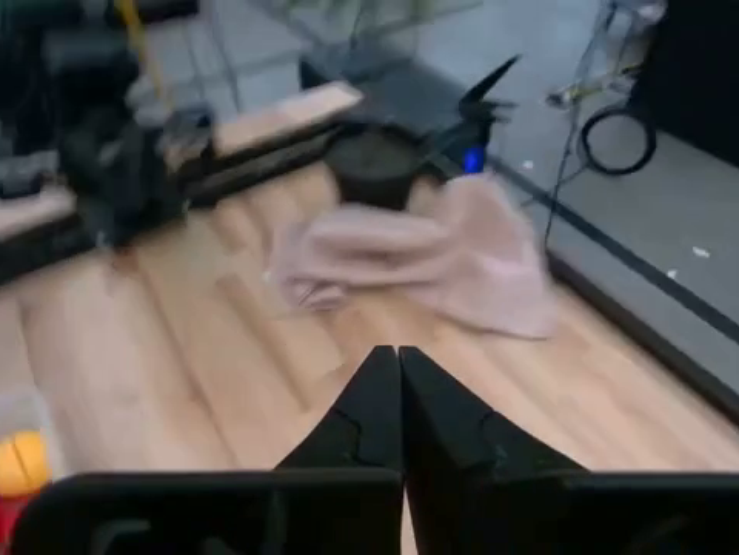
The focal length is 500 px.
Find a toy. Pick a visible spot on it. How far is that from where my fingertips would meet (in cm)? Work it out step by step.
Where the fingertips would meet: pixel (405, 367), depth ≈ 10.9 cm
Toy: pixel (16, 461), depth ≈ 36.2 cm
Forward = object depth - fingertip depth = 36.2 - 10.9 = 25.3 cm
Right of the fingertips ≈ -26.0 cm
Down from the fingertips ≈ 11.3 cm
Total distance = sqrt(forward^2 + right^2 + down^2) = sqrt(25.3^2 + (-26.0)^2 + 11.3^2) = 38.0 cm
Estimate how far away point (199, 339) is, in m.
0.524
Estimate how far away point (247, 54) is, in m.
2.877
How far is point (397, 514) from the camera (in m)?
0.036
